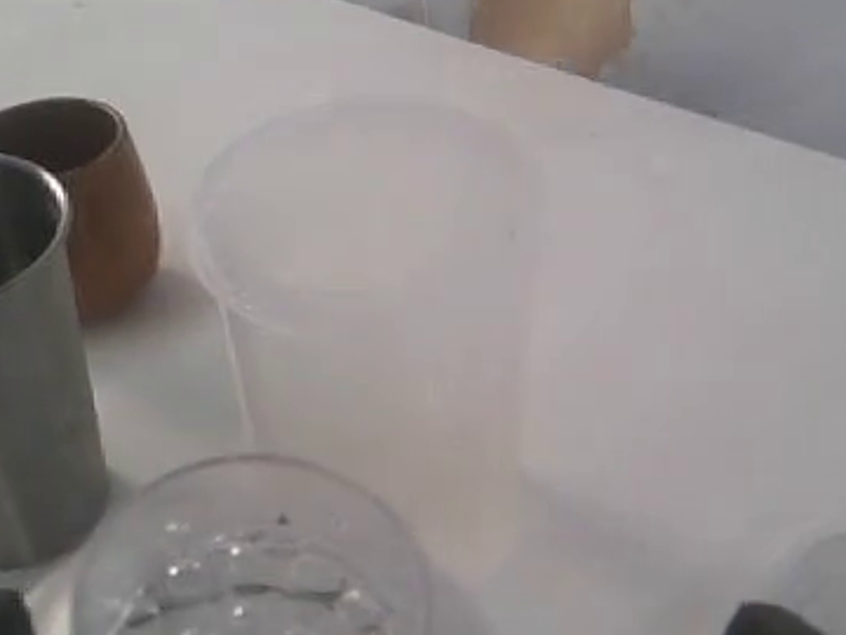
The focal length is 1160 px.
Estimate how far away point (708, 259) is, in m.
0.511
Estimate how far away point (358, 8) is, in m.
0.731
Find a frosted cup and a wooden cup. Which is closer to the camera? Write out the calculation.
Frosted cup: at (339, 337), depth ≈ 30.2 cm
Wooden cup: at (74, 137), depth ≈ 48.9 cm
Comparison: 30.2 < 48.9
Answer: frosted cup
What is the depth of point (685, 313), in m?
0.483
